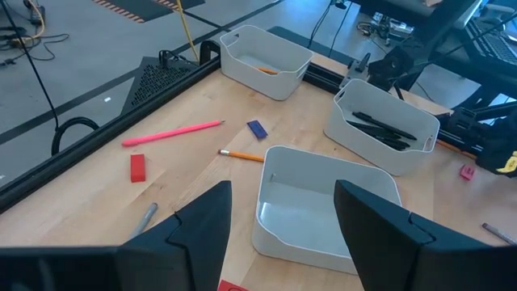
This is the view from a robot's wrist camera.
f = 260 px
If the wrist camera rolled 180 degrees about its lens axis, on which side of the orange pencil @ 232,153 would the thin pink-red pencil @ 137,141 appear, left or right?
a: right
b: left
a: right
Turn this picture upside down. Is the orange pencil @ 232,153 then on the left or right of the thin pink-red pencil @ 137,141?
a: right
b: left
b: left
